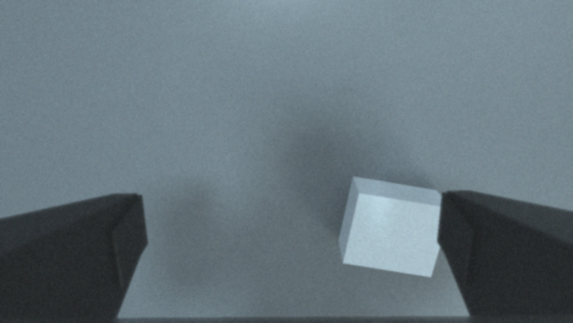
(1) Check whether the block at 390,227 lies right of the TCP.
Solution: Yes.
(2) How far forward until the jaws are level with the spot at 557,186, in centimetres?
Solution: Roughly 9.4 cm.
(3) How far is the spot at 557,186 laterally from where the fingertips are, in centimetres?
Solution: Maybe 12.1 cm to the right.
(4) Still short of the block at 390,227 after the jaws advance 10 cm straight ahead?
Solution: No.
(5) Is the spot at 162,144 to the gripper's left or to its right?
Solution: I'm going with left.
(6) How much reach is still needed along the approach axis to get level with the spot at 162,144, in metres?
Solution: I'd say 0.096 m.
